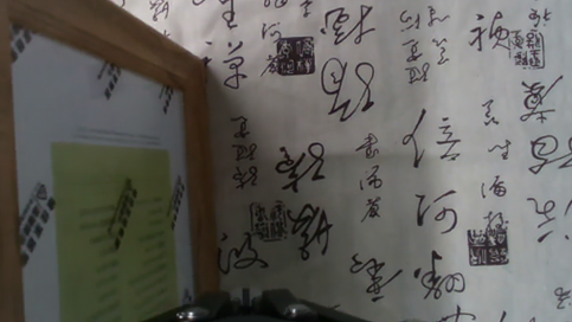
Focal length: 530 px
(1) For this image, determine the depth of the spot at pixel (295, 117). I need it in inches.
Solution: 17.0 in
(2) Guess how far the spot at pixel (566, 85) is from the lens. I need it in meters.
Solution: 0.445 m
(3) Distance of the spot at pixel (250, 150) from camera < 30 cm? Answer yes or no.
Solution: no
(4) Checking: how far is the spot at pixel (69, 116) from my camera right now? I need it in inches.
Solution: 9.6 in
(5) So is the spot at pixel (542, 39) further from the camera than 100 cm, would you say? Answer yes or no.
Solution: no
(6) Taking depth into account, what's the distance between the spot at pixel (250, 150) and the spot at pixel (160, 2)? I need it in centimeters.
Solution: 14.0 cm
